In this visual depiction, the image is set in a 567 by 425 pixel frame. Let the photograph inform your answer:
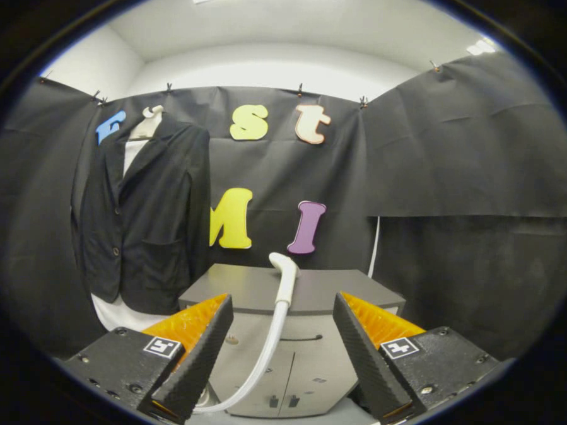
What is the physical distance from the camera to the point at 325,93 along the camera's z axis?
967 millimetres

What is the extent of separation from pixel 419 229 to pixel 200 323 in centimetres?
83.5

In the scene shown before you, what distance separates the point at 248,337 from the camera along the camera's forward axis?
358 mm

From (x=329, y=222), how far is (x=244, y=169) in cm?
51.3

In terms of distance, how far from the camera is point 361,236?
96.2 centimetres

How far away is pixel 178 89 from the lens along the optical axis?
2.944ft

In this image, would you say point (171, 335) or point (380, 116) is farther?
point (380, 116)

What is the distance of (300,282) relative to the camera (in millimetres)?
560

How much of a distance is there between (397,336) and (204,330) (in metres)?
0.103

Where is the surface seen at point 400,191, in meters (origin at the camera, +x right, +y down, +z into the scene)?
(0.478, -0.103, 0.734)

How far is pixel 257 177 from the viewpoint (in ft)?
3.098

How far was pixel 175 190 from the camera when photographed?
46.0cm

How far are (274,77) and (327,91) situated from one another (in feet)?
1.081

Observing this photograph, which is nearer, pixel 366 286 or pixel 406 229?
pixel 366 286

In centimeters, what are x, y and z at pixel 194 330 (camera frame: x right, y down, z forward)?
(-4.9, 7.3, 8.5)

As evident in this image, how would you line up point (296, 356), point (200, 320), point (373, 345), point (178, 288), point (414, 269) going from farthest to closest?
point (414, 269)
point (178, 288)
point (296, 356)
point (200, 320)
point (373, 345)

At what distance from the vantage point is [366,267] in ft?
3.132
